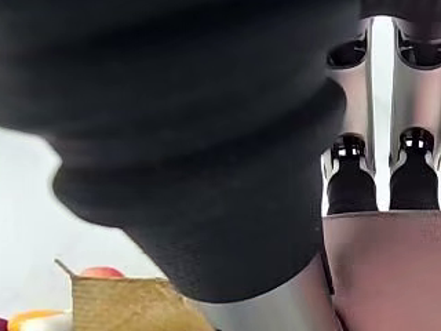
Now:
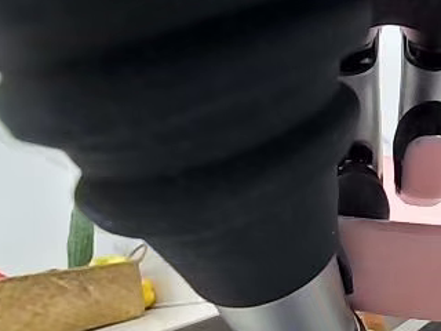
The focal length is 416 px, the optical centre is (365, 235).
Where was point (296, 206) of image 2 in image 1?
on the gripper
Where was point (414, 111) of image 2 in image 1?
moved
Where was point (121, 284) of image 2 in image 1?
hidden
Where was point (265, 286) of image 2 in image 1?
on the gripper
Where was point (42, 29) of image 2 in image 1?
on the gripper
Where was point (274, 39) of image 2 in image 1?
on the gripper
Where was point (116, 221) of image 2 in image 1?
on the gripper
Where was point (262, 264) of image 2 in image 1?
on the gripper
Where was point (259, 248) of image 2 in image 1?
on the gripper
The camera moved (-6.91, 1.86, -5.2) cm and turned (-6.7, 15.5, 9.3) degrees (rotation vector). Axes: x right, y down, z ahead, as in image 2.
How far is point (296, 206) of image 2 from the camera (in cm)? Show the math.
Same point in image 1: it moves with the camera, so can't triangulate
Depth ≈ 6.7 cm
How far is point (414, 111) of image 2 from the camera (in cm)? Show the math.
Same point in image 1: it moved, so can't triangulate
Depth ≈ 12.6 cm
